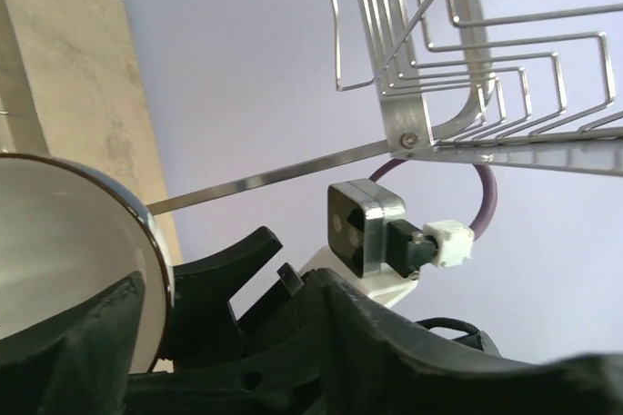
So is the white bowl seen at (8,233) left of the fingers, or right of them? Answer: I'm going with left.
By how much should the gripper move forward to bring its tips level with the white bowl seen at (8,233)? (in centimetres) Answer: Estimated 1.5 centimetres.
